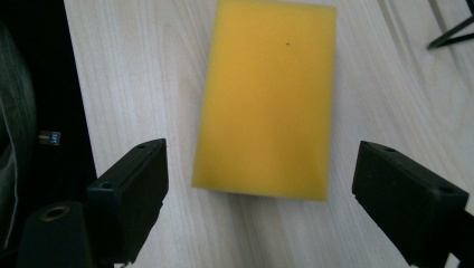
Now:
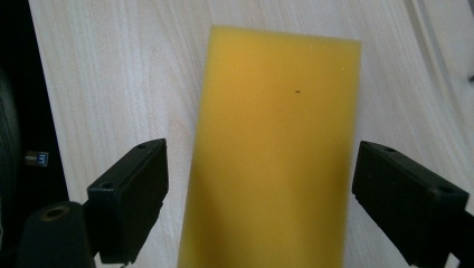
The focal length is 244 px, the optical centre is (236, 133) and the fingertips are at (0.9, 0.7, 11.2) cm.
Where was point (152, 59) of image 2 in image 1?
[166, 32]
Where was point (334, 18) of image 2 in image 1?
out of view
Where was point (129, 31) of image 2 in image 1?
[146, 9]
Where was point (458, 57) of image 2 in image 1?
[417, 30]
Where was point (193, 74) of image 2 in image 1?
[201, 41]
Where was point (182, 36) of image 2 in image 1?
[191, 13]
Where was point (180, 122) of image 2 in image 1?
[189, 82]
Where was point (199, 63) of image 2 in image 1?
[205, 34]
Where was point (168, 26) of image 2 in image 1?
[179, 5]
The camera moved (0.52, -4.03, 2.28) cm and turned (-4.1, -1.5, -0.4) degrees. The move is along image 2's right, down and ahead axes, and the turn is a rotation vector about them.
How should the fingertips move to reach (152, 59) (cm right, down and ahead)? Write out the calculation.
Same point in image 1: (166, 32)
Lens distortion: small
With the camera's turn undone = (166, 32) rotated by (4.1, 1.5, 0.4) degrees = (171, 11)
Disparity in y = 11 - 59 = -48 px
Pixels from centre = 11 - 133 = -122 px
Depth = (focal length × move down - pixels from centre × move ahead) / disparity = (244 × (-4.03) - (-122) × 2.28) / (-48) = (-983.32 - (-278.16)) / (-48) = -705.16 / (-48) = 14.7 cm
Right of the camera = (x - centre x) × depth / focal length = (152 - 236) × 14.7 / 244 = -5.1 cm
Down from the camera = (y - centre y) × depth / focal length = (59 - 133) × 14.7 / 244 = -4.5 cm
Offset = (right, down, depth) - fingertips = (-5.1, -4.5, 14.7) - (0.9, 0.7, 11.2) = (-6.0, -5.2, 3.5) cm
If I closed now, would that point be between the fingertips? no
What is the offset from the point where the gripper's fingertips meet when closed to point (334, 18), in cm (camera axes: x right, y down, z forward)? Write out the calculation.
Same point in image 1: out of view, so can't triangulate
Estimated depth ≈ 14.5 cm
Right of the camera = (x - centre x) × depth / focal length = (334 - 236) × 14.5 / 244 = 5.8 cm
Down from the camera = (y - centre y) × depth / focal length = (18 - 133) × 14.5 / 244 = -6.8 cm
Offset = (right, down, depth) - fingertips = (5.8, -6.8, 14.5) - (0.9, 0.7, 11.2) = (4.9, -7.5, 3.3) cm
If I closed now, would that point be between the fingertips? no
